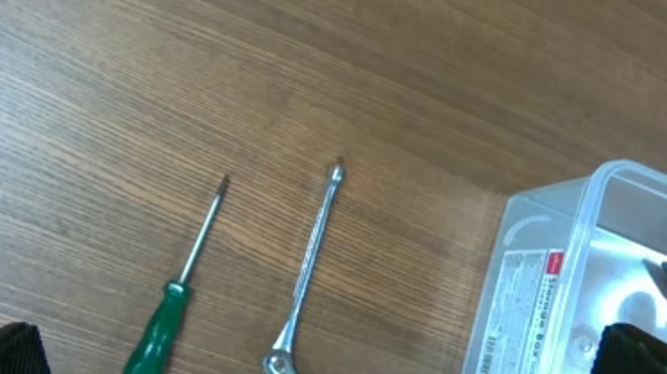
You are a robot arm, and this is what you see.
[request] If a gradient fades the image to black at its top edge, which of the screwdriver at column 142, row 371 or the white label at column 531, row 267 would be dimmed more?
[reply] The white label.
[request] If the arm must grab whichever item is horizontally nearer the left edge of the image, which does it take, the white label at column 531, row 267 or the wrench at column 278, row 360?
[reply] The wrench.
[request] Which edge of the image, left or right, is the gripper closer to than the screwdriver at column 142, row 371 is?
[reply] Right.
[request] Sliding the wrench at column 278, row 360 straight sideways in the image until it meets the screwdriver at column 142, row 371, which direction would it travel: left or right?
[reply] Left.
[request] Moving your eyes downward from the top of the picture, which do you hit first: the white label at column 531, row 267 or the wrench at column 278, row 360?
[reply] The white label.
